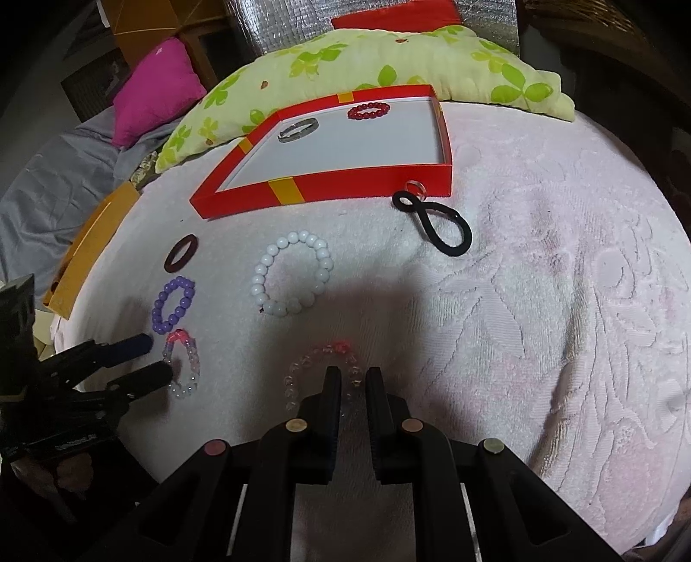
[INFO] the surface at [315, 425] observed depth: 8 cm
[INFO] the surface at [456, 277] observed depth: 15 cm
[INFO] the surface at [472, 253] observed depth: 16 cm
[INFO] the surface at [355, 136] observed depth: 27 cm
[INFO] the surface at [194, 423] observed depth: 15 cm
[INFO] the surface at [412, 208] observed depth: 18 cm
